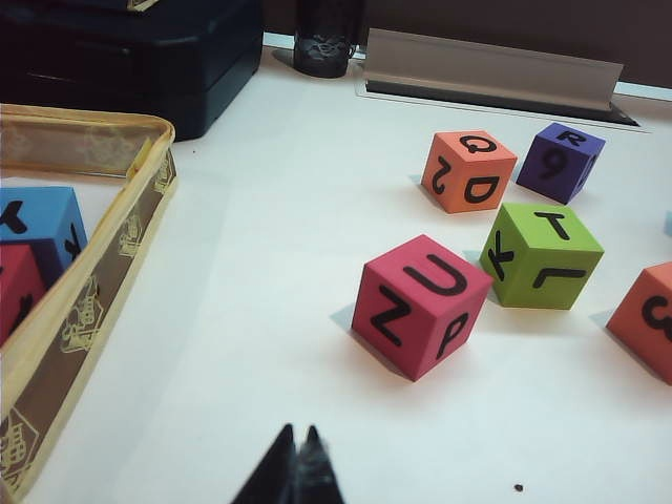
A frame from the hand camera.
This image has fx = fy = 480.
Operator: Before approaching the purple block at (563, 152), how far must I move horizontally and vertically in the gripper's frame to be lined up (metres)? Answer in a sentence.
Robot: To line the gripper up with the purple block at (563, 152) in its own frame, it should move 0.198 m to the right and 0.047 m down.
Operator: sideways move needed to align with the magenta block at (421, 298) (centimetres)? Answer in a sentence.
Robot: The side offset from the fingertips to the magenta block at (421, 298) works out to 4.6 cm to the right.
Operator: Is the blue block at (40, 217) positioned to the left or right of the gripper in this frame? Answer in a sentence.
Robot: The lateral correction needed for the blue block at (40, 217) is to the left.
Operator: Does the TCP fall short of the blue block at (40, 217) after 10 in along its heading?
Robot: no
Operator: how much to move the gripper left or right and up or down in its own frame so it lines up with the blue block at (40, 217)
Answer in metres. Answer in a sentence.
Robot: The alignment correction needed for the blue block at (40, 217) in the gripper's frame is 0.147 m to the left and 0.023 m down.
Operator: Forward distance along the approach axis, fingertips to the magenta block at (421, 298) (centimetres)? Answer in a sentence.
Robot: Projected onto the approach axis, the distance from the fingertips to the magenta block at (421, 298) comes to 13.1 cm.
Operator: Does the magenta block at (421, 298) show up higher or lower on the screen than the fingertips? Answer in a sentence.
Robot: In the photo, the magenta block at (421, 298) appears higher than the fingertips.
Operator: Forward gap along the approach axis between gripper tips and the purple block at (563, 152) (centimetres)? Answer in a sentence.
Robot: Ignoring sideways offset, the purple block at (563, 152) is ahead of the fingertips along the approach axis by 34.8 cm.
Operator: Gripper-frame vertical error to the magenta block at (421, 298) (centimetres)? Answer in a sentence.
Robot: For the arm to point straight at the magenta block at (421, 298), its up/down shift in the gripper's frame is 5.4 cm down.
